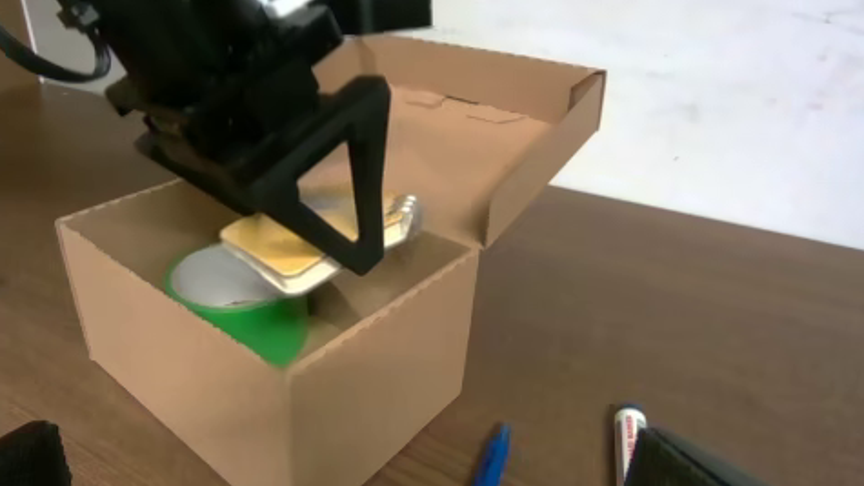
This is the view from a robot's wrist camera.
Prompt: For the blue pen near [486, 483] and the box near [295, 428], which is farther from the gripper's fingertips?
Response: blue pen

Prompt: Keeping the blue pen near [486, 483] where it is, which way must the tape roll near [251, 315] be moved to reach it, right or left?
Response: right

Prompt: Which direction in the image, down or up, should the blue pen near [486, 483] be moved toward the tape roll near [251, 315]?
Response: up

Prompt: The tape roll near [251, 315] is the goal; which way does the box near [295, 428] move relative to the camera: farther or closer?
Response: farther

